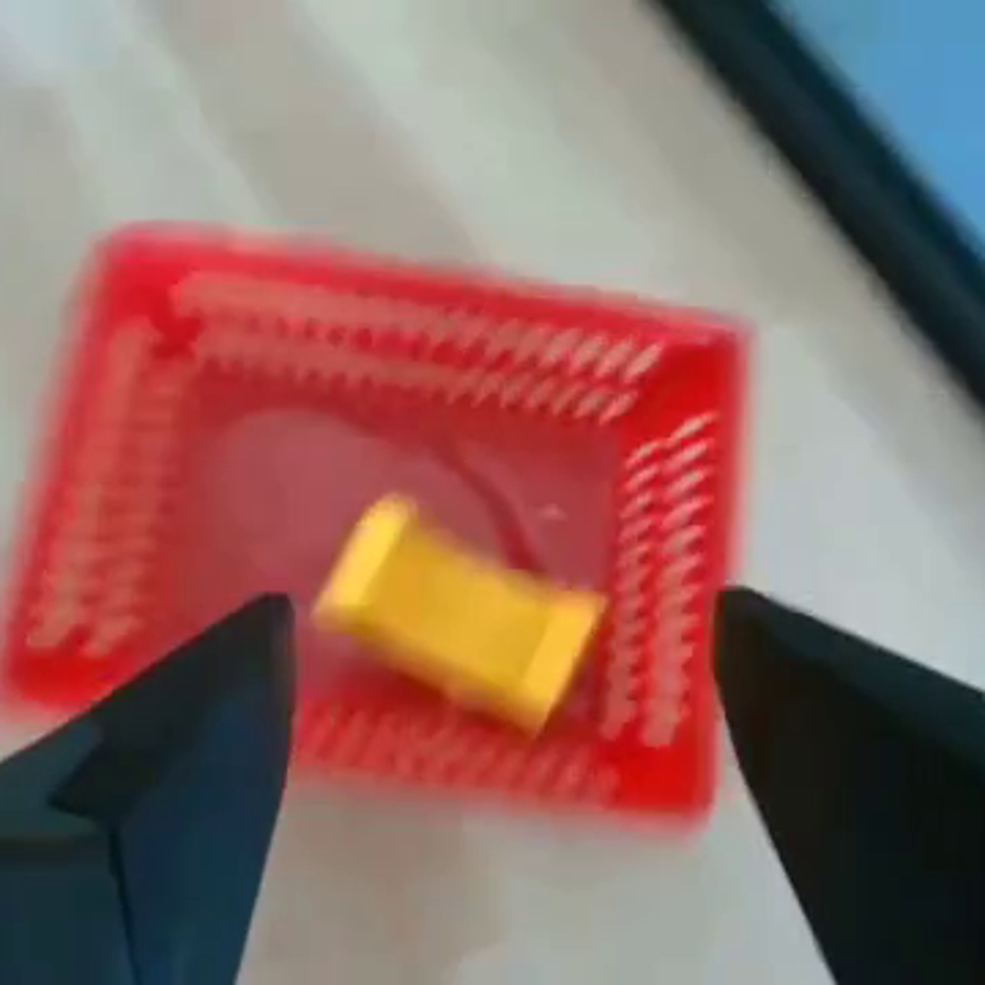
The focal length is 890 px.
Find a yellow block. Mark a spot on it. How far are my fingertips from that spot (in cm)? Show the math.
Where the fingertips would meet: at (500, 640), depth ~ 10.9 cm
Yellow block: at (455, 616), depth ~ 21.3 cm
Ahead = object depth - fingertip depth = 21.3 - 10.9 = 10.4 cm
Right of the fingertips ~ -0.1 cm
Down from the fingertips ~ 1.2 cm
Total distance = sqrt(ahead**2 + right**2 + down**2) = sqrt(10.4**2 + (-0.1)**2 + 1.2**2) = 10.5 cm
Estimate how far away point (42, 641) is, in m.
0.184
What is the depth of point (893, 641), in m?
0.237
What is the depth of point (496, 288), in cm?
20.7
